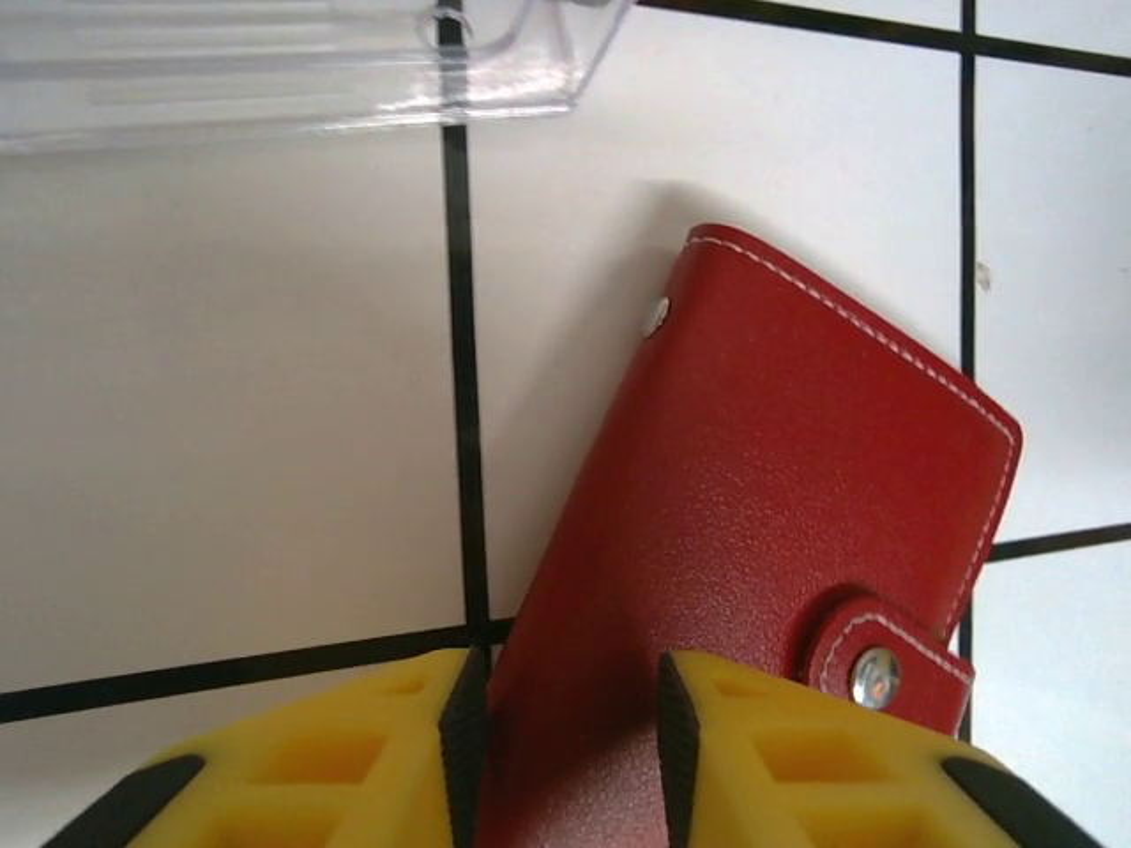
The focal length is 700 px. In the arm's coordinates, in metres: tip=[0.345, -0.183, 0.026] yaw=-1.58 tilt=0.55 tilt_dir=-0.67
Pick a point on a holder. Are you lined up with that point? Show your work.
Holder: pixel (303, 60)
Spot straight below the gripper: (567, 676)
Gap right in the image ≈ -0.033 m
Gap up in the image ≈ 0.085 m
Image right, in the arm's axes = (cos(yaw), sin(yaw)) = (cos(-1.58), sin(-1.58)) = (-0.009, -1.000)
Image up, in the arm's axes = (-sin(yaw), cos(yaw)) = (1.000, -0.009)
Move = gap right × image right + gap up × image up = -0.033 × (-0.009, -1.000) + 0.085 × (1.000, -0.009) = (0.085, 0.032) m
Target = tip + move = (0.345, -0.183) + (0.085, 0.032) = (0.430, -0.151) m
Length of the move = √(0.085² + 0.032²) = 0.091 m
Lined up (within 0.02 m)? 0.091 ≥ 0.02, so no
